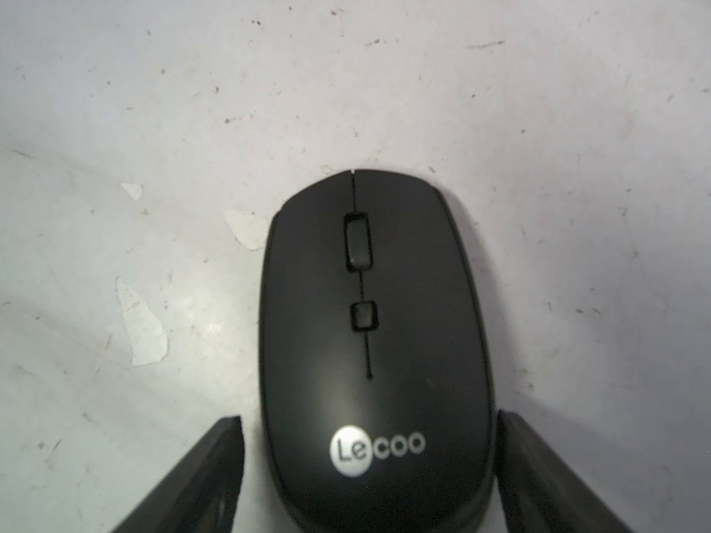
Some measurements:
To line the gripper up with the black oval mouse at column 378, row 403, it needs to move 0.003 meters to the right.
